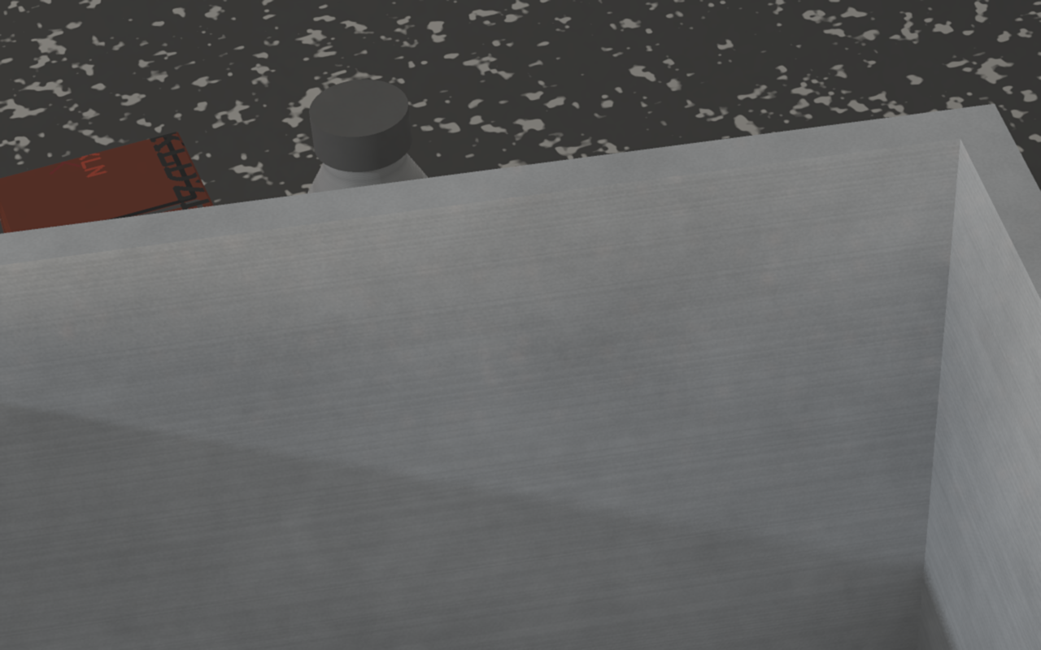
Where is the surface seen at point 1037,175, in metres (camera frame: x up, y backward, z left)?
(0.063, -0.963, -0.218)

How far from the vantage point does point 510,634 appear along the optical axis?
720 mm

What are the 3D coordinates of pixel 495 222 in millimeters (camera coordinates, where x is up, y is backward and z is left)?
(28, -614, 7)

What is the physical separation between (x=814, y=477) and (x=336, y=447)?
0.147 m

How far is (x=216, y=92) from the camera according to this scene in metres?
1.045

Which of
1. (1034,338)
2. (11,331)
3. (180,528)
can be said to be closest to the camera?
(1034,338)

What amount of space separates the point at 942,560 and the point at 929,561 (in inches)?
0.72

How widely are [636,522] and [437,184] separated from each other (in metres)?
0.139

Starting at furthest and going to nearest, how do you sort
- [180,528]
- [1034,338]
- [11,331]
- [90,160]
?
[90,160]
[180,528]
[11,331]
[1034,338]

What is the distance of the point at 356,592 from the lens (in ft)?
2.291

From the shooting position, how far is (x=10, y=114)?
104.1 centimetres

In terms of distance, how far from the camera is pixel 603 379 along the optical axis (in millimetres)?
656

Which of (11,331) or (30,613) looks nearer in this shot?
(11,331)

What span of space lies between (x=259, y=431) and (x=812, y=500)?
0.173 m

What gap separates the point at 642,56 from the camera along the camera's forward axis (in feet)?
3.437

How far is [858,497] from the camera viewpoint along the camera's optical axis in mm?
703

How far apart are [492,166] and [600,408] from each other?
341mm

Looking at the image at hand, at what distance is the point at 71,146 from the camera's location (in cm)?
101.9

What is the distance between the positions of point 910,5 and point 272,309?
0.530 metres

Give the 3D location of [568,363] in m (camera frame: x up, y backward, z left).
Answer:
(-0.011, -0.650, -0.014)

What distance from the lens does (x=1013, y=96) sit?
39.66 inches
